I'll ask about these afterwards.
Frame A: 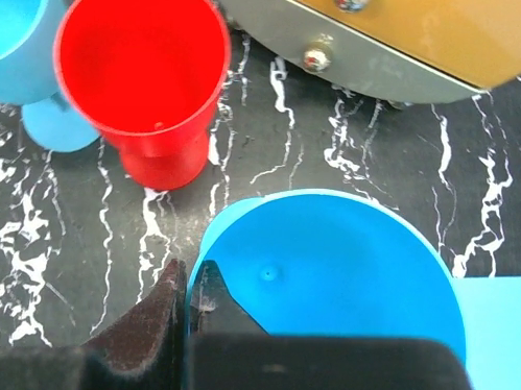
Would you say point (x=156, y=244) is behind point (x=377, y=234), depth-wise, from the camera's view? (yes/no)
Yes.
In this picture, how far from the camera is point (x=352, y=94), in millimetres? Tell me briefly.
The distance between the lens and point (x=352, y=94) is 405 millimetres.
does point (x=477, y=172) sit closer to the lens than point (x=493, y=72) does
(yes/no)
No.
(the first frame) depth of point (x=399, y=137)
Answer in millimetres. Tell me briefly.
The distance between the lens and point (x=399, y=137) is 403 millimetres.
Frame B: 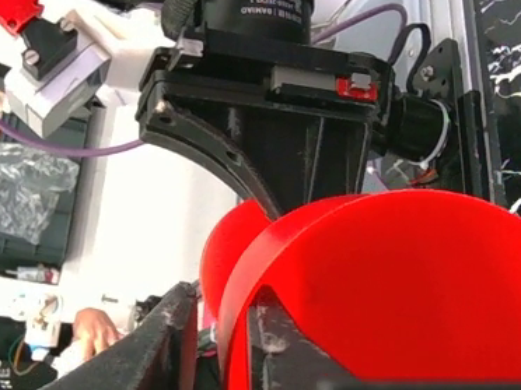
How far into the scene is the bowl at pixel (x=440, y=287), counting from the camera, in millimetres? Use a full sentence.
Along the camera's viewing axis, the bowl at pixel (x=440, y=287) is 159 millimetres out.
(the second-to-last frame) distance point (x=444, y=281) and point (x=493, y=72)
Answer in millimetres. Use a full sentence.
A straight line from point (x=444, y=281) to point (x=493, y=72) would be 200 millimetres long.
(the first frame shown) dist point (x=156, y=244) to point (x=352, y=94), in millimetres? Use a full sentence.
Point (x=352, y=94) lies at a distance from point (x=156, y=244) of about 212 millimetres.
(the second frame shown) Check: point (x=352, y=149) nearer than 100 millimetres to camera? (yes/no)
No.
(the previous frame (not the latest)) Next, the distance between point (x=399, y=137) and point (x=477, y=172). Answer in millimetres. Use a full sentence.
The segment joining point (x=399, y=137) and point (x=477, y=172) has a length of 73 millimetres.
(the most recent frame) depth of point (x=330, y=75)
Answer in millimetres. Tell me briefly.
Point (x=330, y=75) sits 271 millimetres from the camera.
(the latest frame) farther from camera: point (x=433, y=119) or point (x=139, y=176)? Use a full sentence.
In terms of distance to the camera, between point (x=433, y=119) and point (x=139, y=176) the larger belongs to point (x=139, y=176).
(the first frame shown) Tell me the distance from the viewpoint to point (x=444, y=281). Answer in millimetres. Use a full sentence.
Judging by eye, point (x=444, y=281) is 143 millimetres from the camera.
